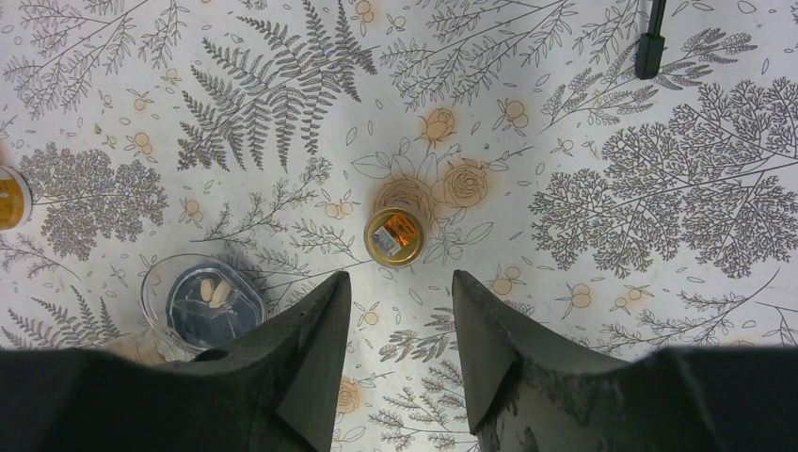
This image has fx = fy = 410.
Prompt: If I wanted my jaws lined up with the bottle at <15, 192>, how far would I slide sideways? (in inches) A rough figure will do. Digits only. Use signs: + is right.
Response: -11

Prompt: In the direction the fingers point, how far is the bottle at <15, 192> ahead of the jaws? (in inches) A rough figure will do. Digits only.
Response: 5

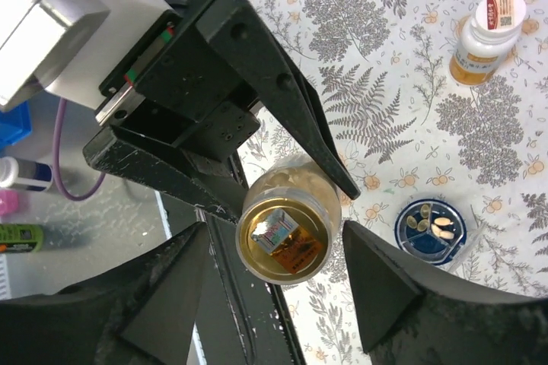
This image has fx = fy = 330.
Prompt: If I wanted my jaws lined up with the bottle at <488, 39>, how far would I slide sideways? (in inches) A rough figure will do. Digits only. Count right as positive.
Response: 8

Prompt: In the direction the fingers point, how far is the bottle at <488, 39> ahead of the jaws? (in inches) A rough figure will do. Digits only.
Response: 8

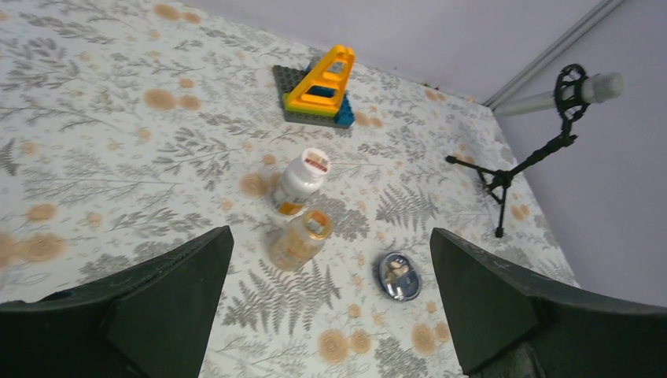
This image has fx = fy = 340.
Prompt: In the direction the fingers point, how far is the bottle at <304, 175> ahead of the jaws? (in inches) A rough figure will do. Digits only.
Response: 8

